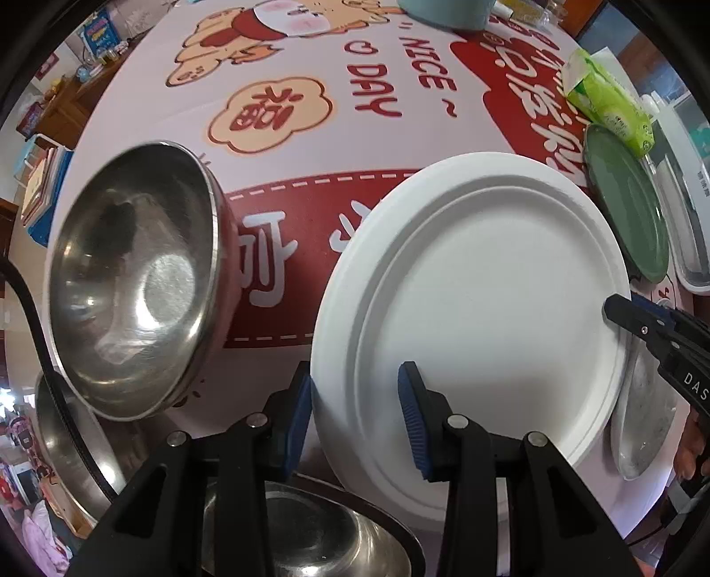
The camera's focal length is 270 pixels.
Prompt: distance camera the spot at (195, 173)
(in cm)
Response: It's about 8.2 cm away.

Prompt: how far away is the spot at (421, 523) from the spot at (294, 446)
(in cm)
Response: It's about 10.6 cm.

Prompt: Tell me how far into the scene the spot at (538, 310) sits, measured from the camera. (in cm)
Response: 12.5 cm.

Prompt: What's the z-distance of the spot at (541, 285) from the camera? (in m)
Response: Close to 0.123 m.

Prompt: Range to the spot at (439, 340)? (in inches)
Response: The camera is 4.9 in from the spot at (439, 340).

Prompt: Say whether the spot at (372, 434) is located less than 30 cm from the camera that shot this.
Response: yep

